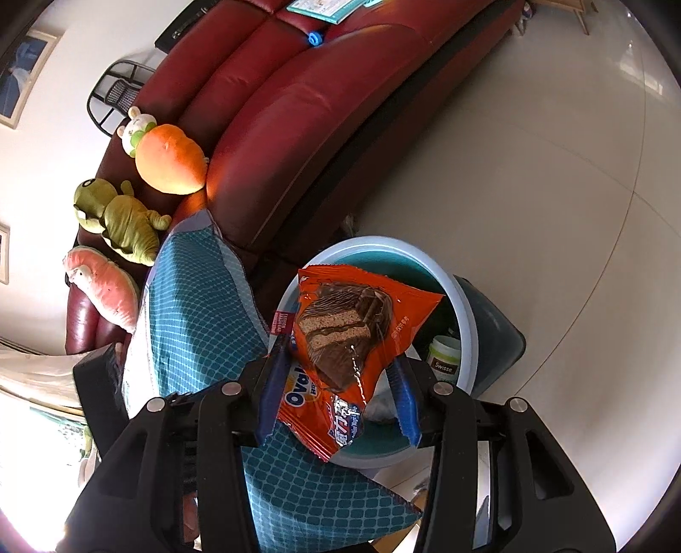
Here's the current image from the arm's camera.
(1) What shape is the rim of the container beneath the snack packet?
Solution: Its rim is round.
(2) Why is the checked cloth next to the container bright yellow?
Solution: It isn't yellow; it's teal blue.
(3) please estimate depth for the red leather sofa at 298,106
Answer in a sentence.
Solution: From the viewpoint of this photo, the red leather sofa at 298,106 is 0.500 metres away.
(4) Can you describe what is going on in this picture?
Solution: A black gripper is holding an orange snack packet above a light blue round container in what looks like a living room. A dark red sofa with several plush toys runs along the upper left, and a teal checked cloth lies beside the container. The floor is covered in pale, glossy tiles.
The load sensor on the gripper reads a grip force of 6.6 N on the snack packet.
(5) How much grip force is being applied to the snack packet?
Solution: The grip force on the snack packet is 6.6 N.
